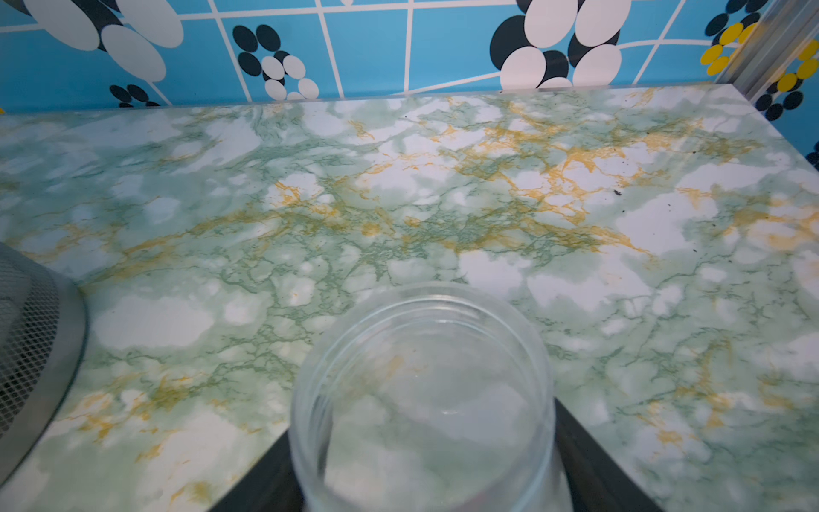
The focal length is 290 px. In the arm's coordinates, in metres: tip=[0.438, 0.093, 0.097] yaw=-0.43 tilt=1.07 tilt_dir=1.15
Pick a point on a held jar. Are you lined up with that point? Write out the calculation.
Held jar: pixel (422, 398)
Where the gripper would land if lowered vertically: (429, 434)
Gap right in the picture: about -0.004 m
Gap up in the picture: about 0.018 m
Picture right, in the arm's axes = (cos(yaw), sin(yaw)) = (cos(-0.43), sin(-0.43)) = (0.909, -0.417)
Picture up, in the arm's axes = (-sin(yaw), cos(yaw)) = (0.417, 0.909)
Move = gap right * picture right + gap up * picture up = -0.004 * (0.909, -0.417) + 0.018 * (0.417, 0.909) = (0.004, 0.018) m
Target = tip + move = (0.438, 0.093) + (0.004, 0.018) = (0.442, 0.111) m
Length of the move = sqrt(0.004^2 + 0.018^2) = 0.018 m
Lined up (within 0.02 m)? 0.018 < 0.02, so yes
